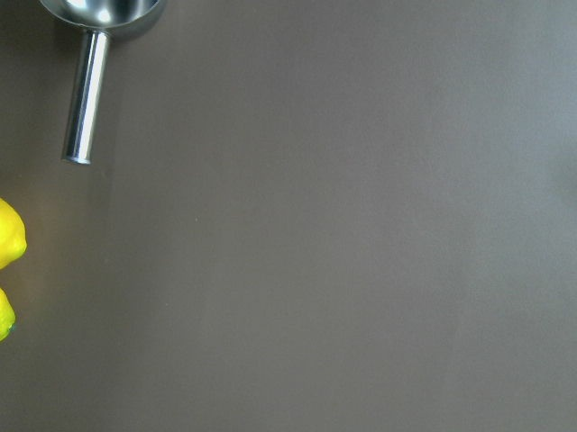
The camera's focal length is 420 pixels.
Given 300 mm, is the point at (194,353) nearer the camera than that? no
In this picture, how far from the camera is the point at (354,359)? 14.5 in
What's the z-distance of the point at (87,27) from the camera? 11.3 in
